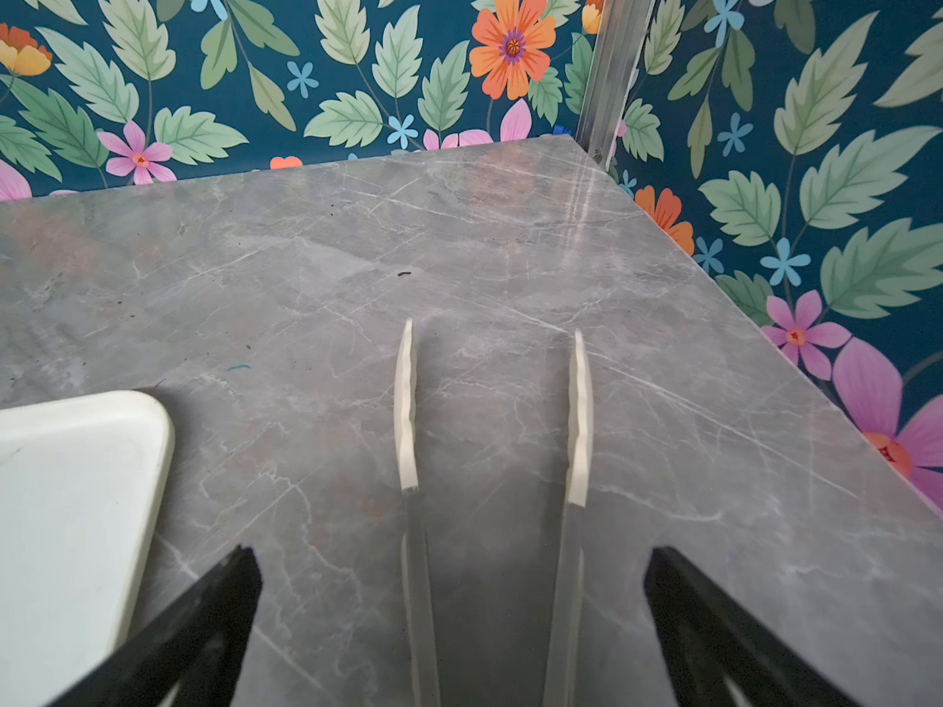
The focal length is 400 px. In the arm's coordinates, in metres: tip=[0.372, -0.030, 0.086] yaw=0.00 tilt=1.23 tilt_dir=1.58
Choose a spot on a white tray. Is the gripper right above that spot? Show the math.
White tray: pixel (9, 502)
Going straight down, the gripper lands at: (452, 634)
Offset right in the image ≈ -0.198 m
Offset up in the image ≈ 0.047 m
Image right, in the arm's axes = (cos(yaw), sin(yaw)) = (cos(0.00), sin(0.00)) = (1.000, 0.000)
Image up, in the arm's axes = (-sin(yaw), cos(yaw)) = (0.000, 1.000)
Move = offset right × image right + offset up × image up = -0.198 × (1.000, 0.000) + 0.047 × (0.000, 1.000) = (-0.198, 0.047) m
Target = tip + move = (0.372, -0.030) + (-0.198, 0.047) = (0.174, 0.017) m
Distance to move = √((-0.198)² + 0.047²) = 0.204 m
Lined up (within 0.02 m)? 0.204 ≥ 0.02, so no
